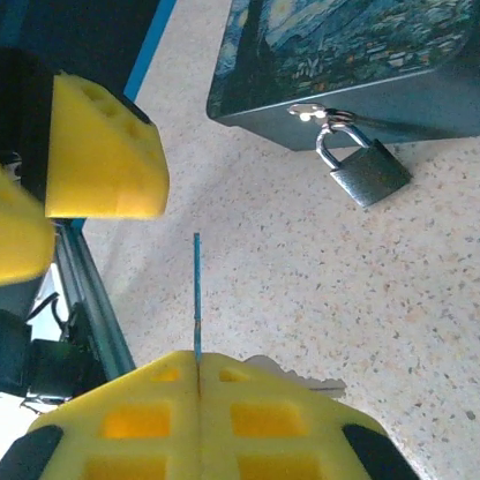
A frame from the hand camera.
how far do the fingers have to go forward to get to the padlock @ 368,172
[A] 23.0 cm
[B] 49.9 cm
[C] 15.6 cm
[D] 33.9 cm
[C]
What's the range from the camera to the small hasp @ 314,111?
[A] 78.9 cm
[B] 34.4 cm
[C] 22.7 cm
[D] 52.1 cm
[C]
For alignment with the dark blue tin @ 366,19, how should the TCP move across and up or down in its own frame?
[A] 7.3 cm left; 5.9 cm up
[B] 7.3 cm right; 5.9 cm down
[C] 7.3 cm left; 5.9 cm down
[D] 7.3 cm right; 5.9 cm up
[D]
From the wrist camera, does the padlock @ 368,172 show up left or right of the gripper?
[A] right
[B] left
[A]
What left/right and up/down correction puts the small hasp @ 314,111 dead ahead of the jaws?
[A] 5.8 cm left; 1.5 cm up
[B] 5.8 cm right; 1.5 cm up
[B]
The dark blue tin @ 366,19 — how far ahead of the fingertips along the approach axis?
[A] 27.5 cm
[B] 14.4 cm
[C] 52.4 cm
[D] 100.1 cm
[B]
